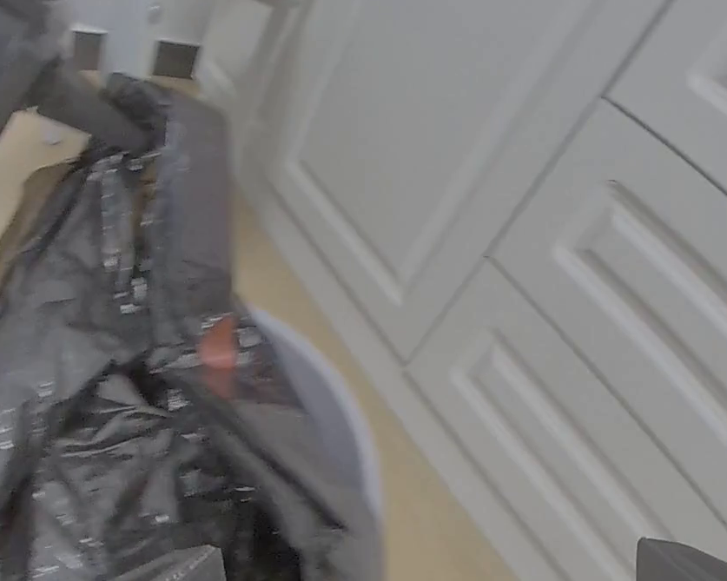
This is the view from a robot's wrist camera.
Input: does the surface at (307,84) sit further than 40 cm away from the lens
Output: yes
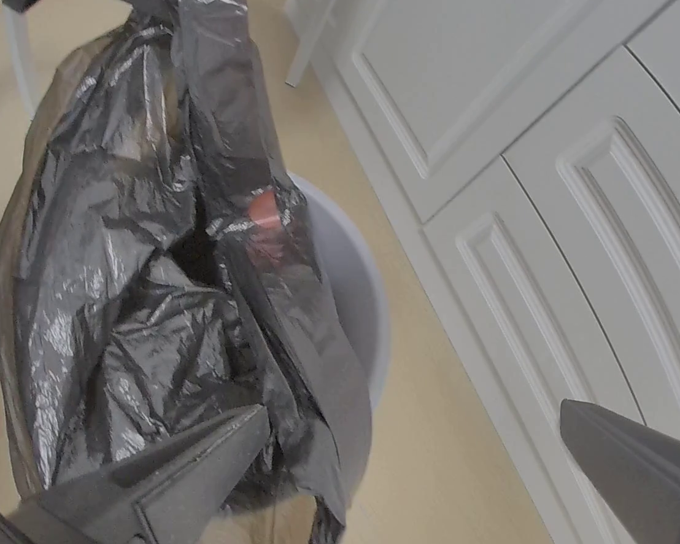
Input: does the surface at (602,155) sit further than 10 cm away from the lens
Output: yes
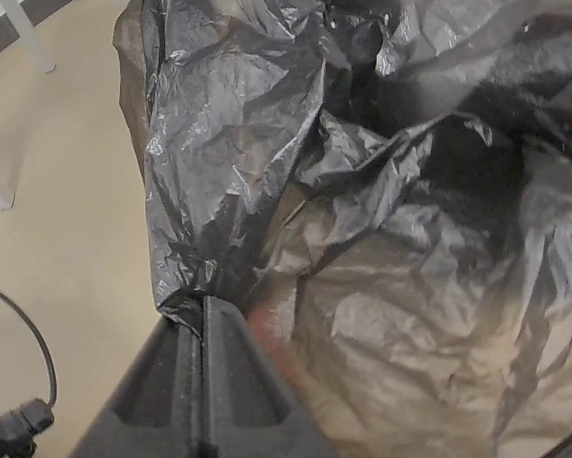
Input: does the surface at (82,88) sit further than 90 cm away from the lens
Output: no
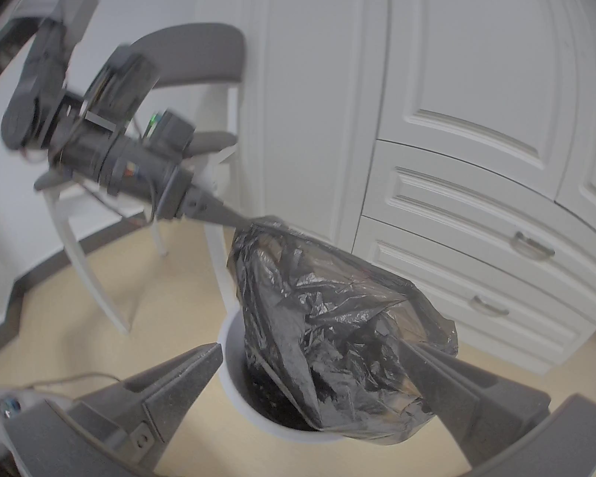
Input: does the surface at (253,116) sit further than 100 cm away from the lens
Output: no
